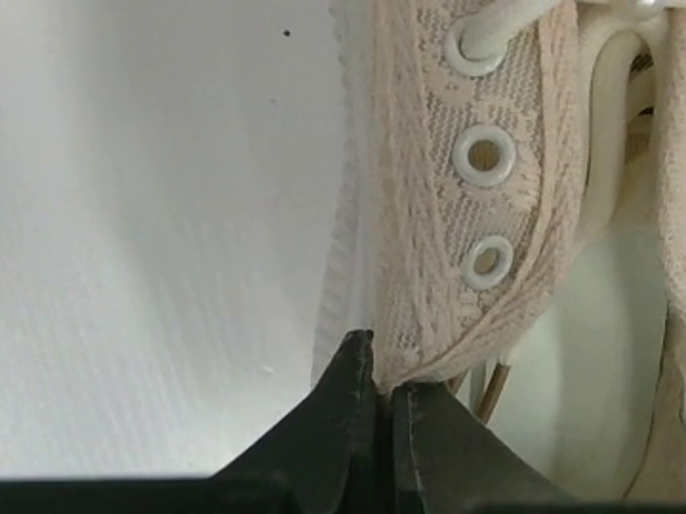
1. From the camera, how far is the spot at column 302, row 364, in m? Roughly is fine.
Maybe 0.26 metres.
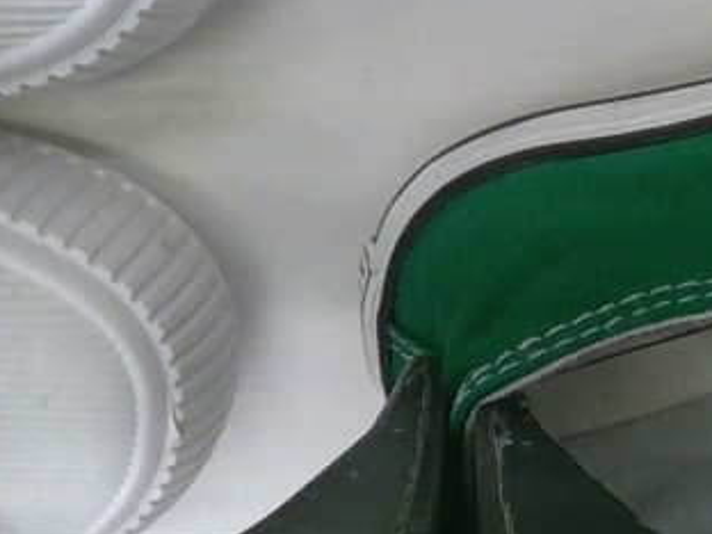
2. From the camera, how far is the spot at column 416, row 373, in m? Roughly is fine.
Maybe 0.13 metres.
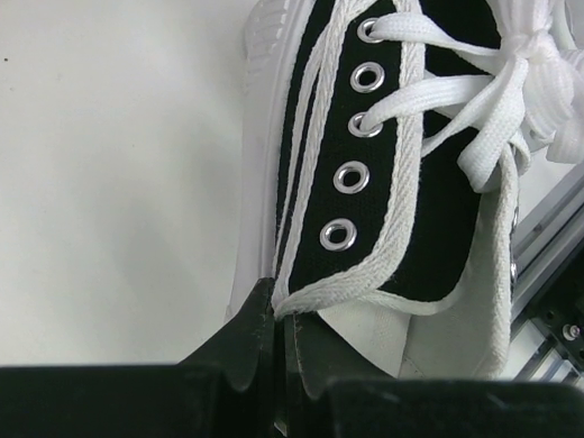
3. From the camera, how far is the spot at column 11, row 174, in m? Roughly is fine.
Maybe 0.28 metres.
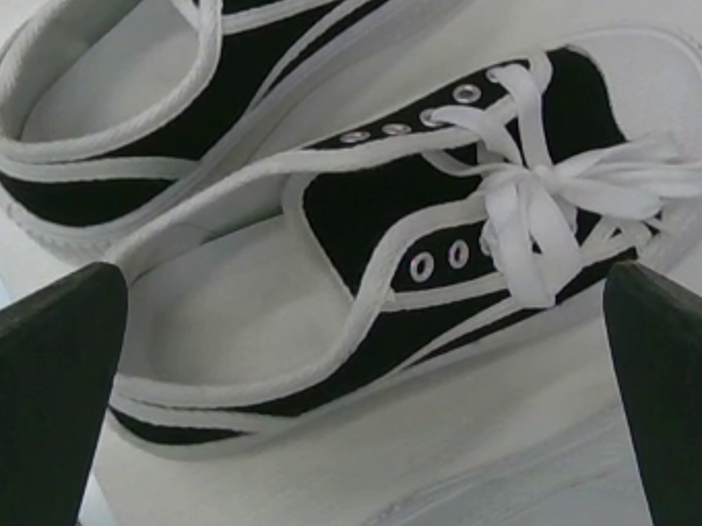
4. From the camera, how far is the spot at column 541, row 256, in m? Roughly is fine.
Maybe 0.22 metres.
